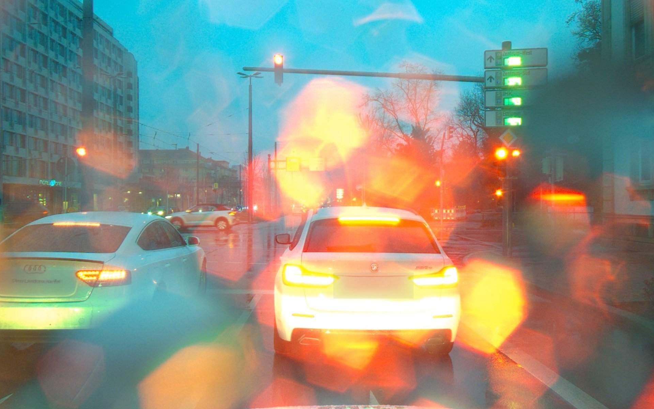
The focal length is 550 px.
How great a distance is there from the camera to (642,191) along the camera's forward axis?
16525 mm

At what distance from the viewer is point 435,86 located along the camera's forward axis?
54.8 feet

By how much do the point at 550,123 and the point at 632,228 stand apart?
4.29m

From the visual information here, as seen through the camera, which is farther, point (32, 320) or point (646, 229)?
point (646, 229)

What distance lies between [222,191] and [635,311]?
43336 mm

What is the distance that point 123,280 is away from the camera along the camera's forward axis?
5.15 metres

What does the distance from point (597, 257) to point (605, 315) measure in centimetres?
835

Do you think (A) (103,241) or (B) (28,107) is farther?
(B) (28,107)

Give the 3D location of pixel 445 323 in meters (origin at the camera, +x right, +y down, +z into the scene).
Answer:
(1.04, 1.00, 4.84)

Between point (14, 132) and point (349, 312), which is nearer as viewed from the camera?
point (349, 312)

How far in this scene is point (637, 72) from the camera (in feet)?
54.8

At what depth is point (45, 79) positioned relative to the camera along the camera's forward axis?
7731 centimetres

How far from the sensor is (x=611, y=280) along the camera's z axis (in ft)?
33.9

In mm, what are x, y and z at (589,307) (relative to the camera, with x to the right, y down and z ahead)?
(4007, 1493, 8397)

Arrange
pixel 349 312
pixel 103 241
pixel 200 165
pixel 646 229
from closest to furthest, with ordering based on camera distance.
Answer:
pixel 349 312
pixel 103 241
pixel 646 229
pixel 200 165

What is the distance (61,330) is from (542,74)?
1487 centimetres

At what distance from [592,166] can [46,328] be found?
14.9 metres

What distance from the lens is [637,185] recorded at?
16857 millimetres

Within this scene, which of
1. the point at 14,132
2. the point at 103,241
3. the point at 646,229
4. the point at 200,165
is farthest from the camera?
the point at 14,132

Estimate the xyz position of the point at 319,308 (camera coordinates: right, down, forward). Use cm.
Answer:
(-6, 86, 482)

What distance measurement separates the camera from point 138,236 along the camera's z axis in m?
5.87

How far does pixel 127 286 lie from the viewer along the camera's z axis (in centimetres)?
519

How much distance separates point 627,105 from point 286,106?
55.6 m
